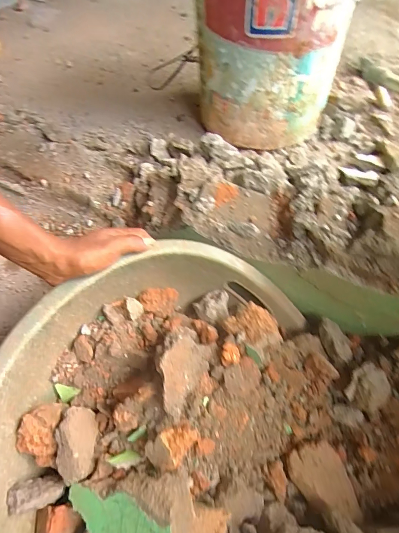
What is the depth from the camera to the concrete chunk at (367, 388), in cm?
41.8
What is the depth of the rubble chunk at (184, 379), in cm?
40.0
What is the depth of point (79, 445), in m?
0.385
